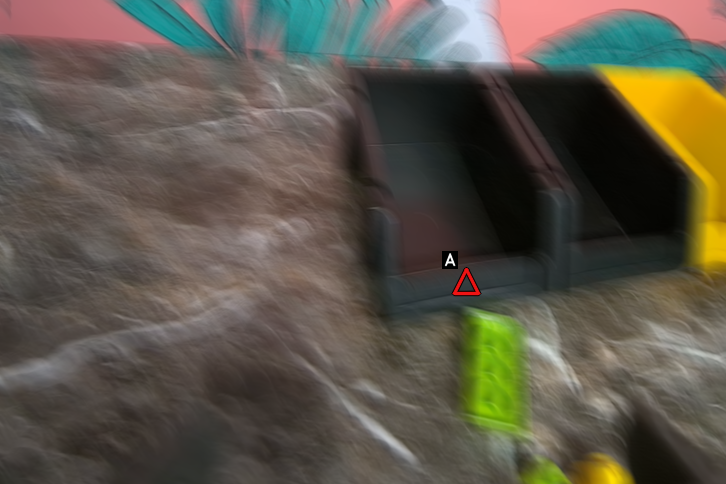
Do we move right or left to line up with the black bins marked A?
Pretty sure it's right.
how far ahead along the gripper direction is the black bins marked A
144 mm from the fingertips.
